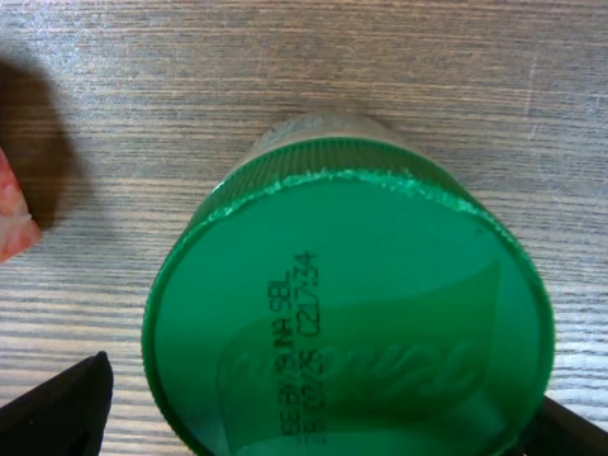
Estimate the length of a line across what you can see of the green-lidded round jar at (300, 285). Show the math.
True size ≈ 6.0 cm
Endpoints: (153, 285), (541, 285)
Size in the image = 541 − 153 = 388 px
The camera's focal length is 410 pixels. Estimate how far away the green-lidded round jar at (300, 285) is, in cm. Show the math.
Depth = focal length × true size / size in the image = 410 × 6.0 / 388 = 6.3 cm
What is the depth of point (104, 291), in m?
0.162
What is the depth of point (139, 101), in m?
0.135
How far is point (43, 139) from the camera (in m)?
0.142
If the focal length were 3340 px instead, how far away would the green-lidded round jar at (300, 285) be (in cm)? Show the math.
Depth = focal length × true size / size in the image = 3340 × 6.0 / 388 = 51.6 cm
